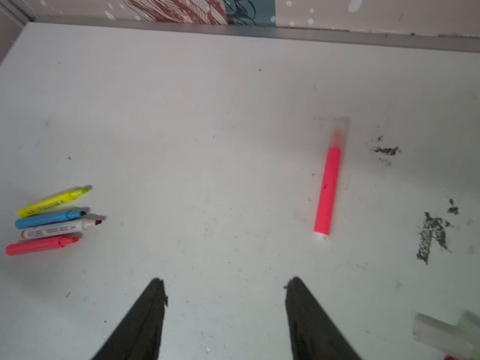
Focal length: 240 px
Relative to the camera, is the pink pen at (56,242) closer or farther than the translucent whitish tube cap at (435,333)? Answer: farther
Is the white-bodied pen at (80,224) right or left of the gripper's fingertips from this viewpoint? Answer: left
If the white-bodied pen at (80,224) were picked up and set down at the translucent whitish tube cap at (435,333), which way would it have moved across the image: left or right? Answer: right
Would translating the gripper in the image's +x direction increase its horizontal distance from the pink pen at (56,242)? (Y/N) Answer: Y
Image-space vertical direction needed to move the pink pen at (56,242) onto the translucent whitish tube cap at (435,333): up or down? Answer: down
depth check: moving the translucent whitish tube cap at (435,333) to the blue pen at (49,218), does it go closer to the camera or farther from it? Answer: farther
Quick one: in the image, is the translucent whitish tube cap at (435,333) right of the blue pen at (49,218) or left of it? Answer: right
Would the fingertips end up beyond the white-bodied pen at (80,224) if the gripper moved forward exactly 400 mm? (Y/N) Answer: Y
